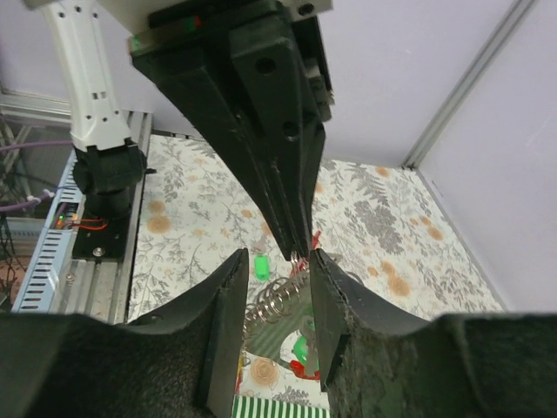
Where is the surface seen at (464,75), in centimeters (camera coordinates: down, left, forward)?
(-33.9, -45.1, 83.1)

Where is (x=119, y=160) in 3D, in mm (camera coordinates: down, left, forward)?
(-71, 219, 459)

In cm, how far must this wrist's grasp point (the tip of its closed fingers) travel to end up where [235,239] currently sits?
46.1

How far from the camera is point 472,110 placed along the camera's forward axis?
2.729 feet

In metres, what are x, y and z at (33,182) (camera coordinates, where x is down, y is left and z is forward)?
(-0.053, 0.429, 0.583)

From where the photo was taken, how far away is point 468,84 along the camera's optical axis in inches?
32.60

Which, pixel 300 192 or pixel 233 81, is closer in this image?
pixel 233 81

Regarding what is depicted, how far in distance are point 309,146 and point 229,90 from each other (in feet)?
0.211

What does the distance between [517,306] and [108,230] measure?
79.4cm

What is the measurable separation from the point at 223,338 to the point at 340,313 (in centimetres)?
3.0

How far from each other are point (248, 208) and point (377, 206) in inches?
12.36

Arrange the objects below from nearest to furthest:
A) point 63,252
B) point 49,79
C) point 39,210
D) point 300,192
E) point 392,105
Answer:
1. point 300,192
2. point 63,252
3. point 39,210
4. point 49,79
5. point 392,105

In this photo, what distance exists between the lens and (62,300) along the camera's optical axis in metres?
0.443

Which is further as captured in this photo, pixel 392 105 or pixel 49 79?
pixel 392 105

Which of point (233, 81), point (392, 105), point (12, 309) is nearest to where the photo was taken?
point (233, 81)

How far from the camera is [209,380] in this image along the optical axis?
2.80 inches

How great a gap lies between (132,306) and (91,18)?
359 millimetres

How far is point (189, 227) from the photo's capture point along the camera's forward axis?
589 millimetres

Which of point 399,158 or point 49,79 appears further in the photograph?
point 399,158

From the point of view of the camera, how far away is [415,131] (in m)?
0.941

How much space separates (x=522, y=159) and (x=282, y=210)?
74.2 cm

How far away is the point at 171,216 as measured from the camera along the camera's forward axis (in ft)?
1.946

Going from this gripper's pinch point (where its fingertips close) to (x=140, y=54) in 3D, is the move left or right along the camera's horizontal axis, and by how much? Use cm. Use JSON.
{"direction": "left", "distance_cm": 5.1}

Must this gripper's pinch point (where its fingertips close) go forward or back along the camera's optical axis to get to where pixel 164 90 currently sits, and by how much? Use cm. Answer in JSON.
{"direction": "back", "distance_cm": 2.3}

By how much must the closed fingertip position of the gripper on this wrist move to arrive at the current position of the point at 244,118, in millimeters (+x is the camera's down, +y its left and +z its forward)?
(-58, 15, -6)

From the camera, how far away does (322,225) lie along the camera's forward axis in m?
0.694

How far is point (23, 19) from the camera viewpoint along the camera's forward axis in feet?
1.969
